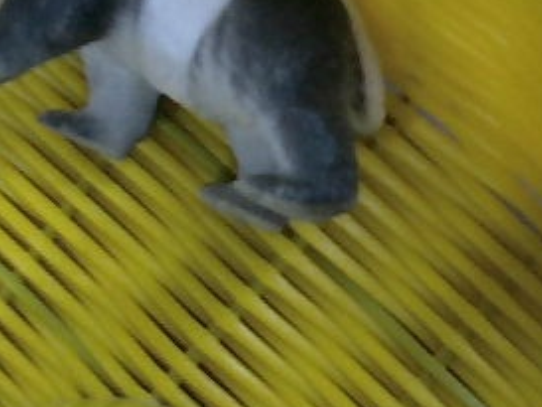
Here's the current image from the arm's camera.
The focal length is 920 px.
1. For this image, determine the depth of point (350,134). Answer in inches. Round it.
It's 5 inches away.
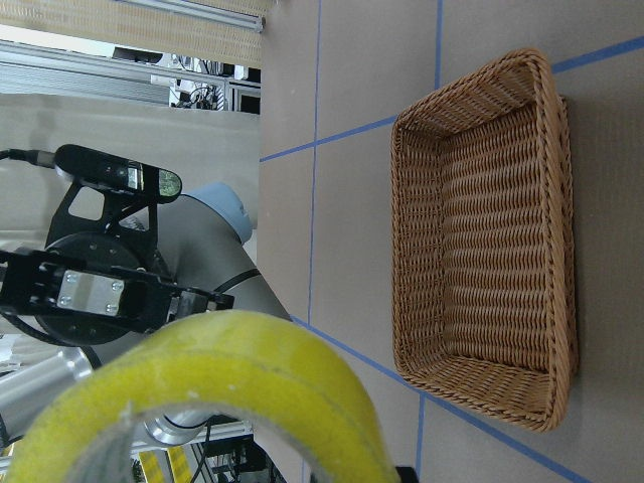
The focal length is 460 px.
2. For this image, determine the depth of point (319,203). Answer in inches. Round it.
It's 39 inches away.
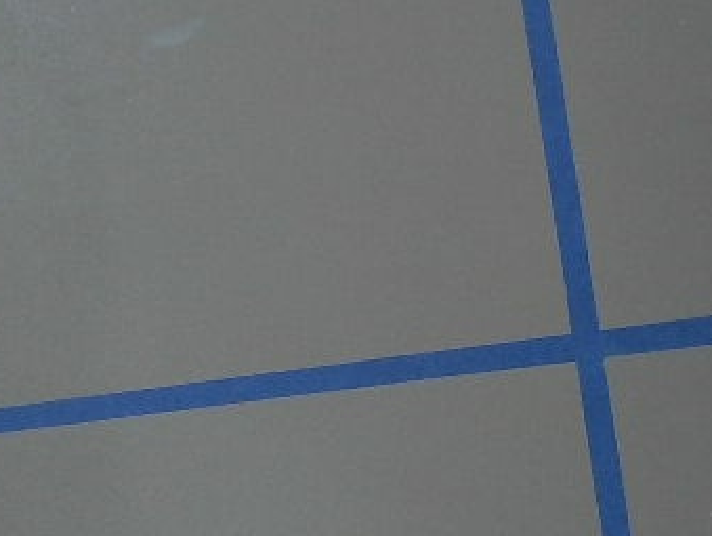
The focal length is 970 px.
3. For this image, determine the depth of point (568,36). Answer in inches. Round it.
It's 14 inches away.
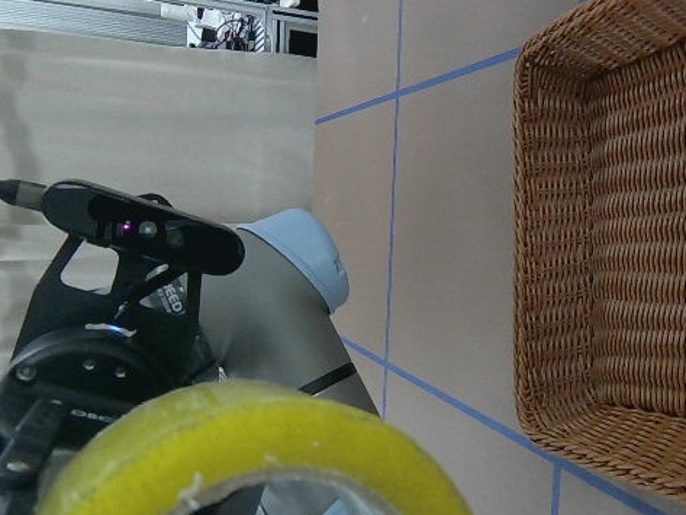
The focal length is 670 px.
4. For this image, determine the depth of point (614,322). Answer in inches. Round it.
It's 21 inches away.
